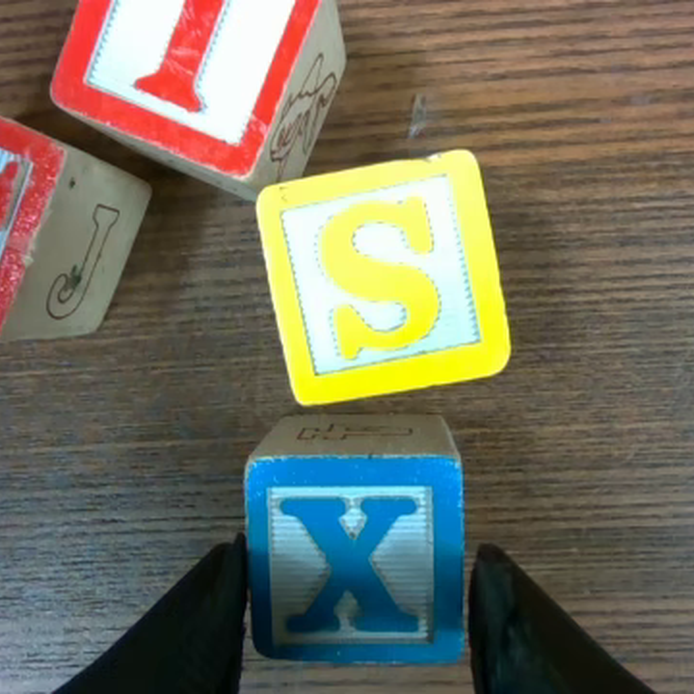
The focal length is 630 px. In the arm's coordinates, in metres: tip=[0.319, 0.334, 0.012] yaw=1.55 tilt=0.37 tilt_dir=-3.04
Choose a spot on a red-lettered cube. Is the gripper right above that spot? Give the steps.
Red-lettered cube: pixel (199, 78)
Spot straight below the gripper: (357, 575)
Error right in the picture: about -0.021 m
Error up in the picture: about 0.070 m
Picture right, in the arm's axes = (cos(yaw), sin(yaw)) = (cos(1.55), sin(1.55)) = (0.021, 1.000)
Picture up, in the arm's axes = (-sin(yaw), cos(yaw)) = (-1.000, 0.021)
Move = error right * picture right + error up * picture up = -0.021 * (0.021, 1.000) + 0.070 * (-1.000, 0.021) = (-0.070, -0.020) m
Goal = tip + move = (0.319, 0.334) + (-0.070, -0.020) = (0.249, 0.314) m
Length of the move = sqrt((-0.070)^2 + (-0.020)^2) = 0.073 m
Lined up (within 0.02 m)? 0.073 >= 0.02, so no
